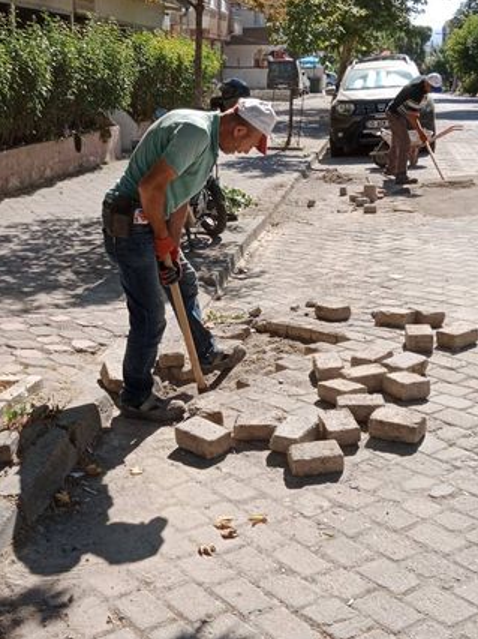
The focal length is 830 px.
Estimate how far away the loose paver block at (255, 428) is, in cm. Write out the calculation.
Opposite edges: (233, 428), (276, 426)
Physical size ≈ 21.0 cm
Size in the image = sqrt((276 - 233)^2 + (428 - 426)^2) = 43 px
Distance = focal length * physical size / size in the image = 830 * 21.0 / 43 = 405.3 cm
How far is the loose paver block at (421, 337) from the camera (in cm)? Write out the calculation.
Opposite edges: (403, 339), (435, 339)
Physical size ≈ 19.5 cm
Size in the image = 435 - 403 = 32 px
Distance = focal length * physical size / size in the image = 830 * 19.5 / 32 = 505.8 cm
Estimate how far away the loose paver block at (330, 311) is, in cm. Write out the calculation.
Opposite edges: (314, 312), (351, 312)
Physical size ≈ 26.0 cm
Size in the image = 351 - 314 = 37 px
Distance = focal length * physical size / size in the image = 830 * 26.0 / 37 = 583.2 cm
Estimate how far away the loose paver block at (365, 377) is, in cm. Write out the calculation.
Opposite edges: (342, 372), (386, 372)
Physical size ≈ 23.7 cm
Size in the image = 386 - 342 = 44 px
Distance = focal length * physical size / size in the image = 830 * 23.7 / 44 = 447.1 cm
